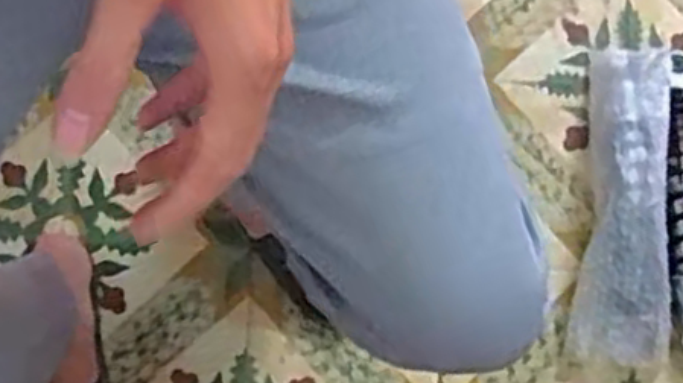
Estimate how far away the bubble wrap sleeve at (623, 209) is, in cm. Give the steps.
Edge pixels: (619, 48), (619, 367)
Real size ≈ 33.1 cm
Size in pixels = 367 - 48 = 319 px
Focal length ≈ 980 px
Distance = focal length · real size / size in pixels = 980 · 33.1 / 319 = 101.7 cm
